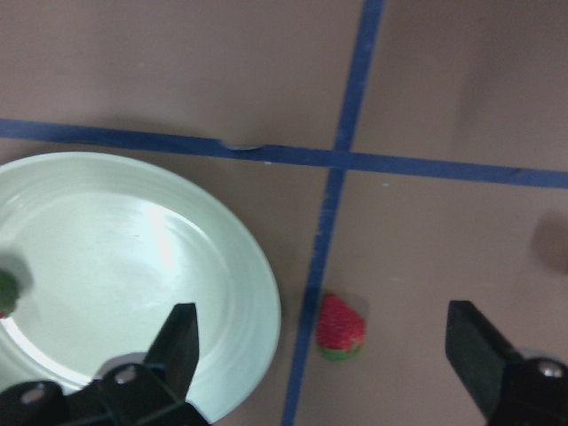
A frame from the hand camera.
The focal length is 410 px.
Measured along the approach axis, the fingertips are short of the plate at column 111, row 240 by 69 millimetres.
Relative to the jaws, the side-to-side position of the strawberry at column 340, row 328 is 16 millimetres to the right.
Relative to where the gripper currently aims, the plate lies 112 millimetres to the left and 8 millimetres up.
Seen from the hand camera, aiming at the strawberry at column 340, row 328 calls for a shift down.
The along-axis distance from the fingertips to the strawberry at column 340, row 328 works out to 79 millimetres.
